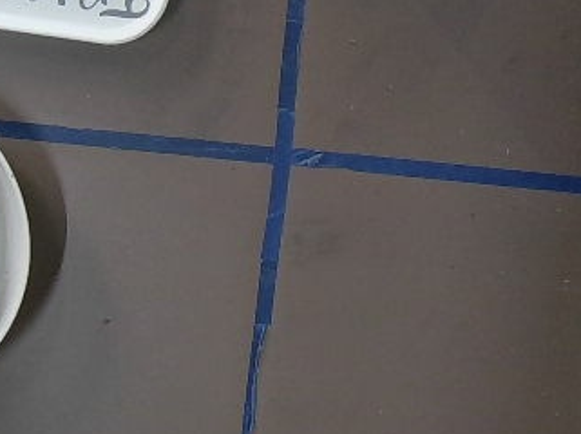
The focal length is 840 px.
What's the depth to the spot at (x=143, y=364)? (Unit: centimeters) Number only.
50.5
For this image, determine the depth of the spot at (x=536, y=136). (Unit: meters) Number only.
0.490
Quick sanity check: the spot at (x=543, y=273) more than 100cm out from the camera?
No.
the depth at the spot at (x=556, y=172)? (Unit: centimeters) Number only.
49.4
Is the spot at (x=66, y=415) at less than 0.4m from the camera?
No.
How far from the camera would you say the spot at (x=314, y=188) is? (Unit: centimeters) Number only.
49.1
